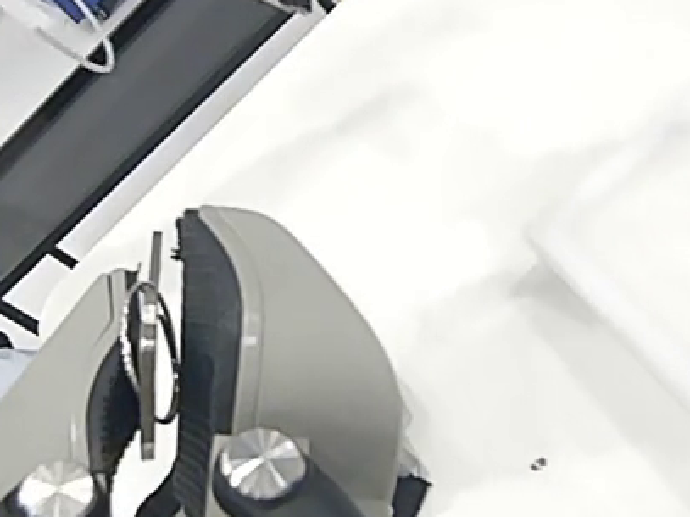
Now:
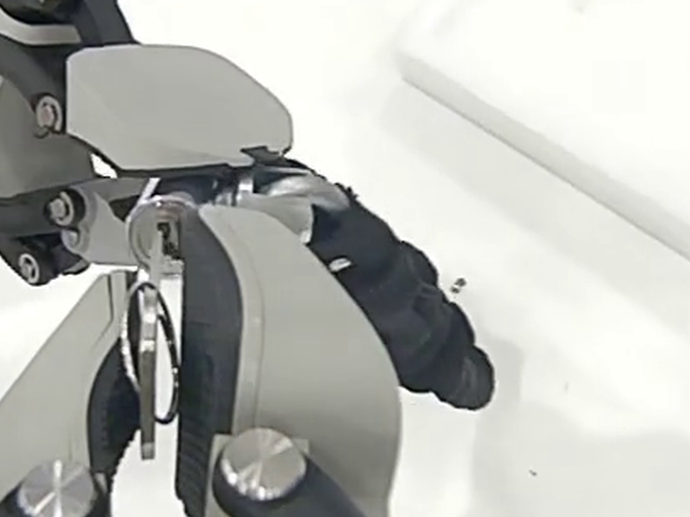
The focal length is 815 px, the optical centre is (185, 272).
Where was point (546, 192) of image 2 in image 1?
[645, 395]
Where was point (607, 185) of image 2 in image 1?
out of view
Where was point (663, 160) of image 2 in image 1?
out of view
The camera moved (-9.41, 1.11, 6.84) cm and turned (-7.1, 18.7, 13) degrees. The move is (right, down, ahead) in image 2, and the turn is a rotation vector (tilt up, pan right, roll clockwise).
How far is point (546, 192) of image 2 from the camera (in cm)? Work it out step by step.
In image 1: (645, 395)
Lens distortion: too large to triangulate
Depth by eye: about 44.1 cm
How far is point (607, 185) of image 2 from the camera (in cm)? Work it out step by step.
In image 1: out of view, so can't triangulate
Depth by eye: about 40.0 cm
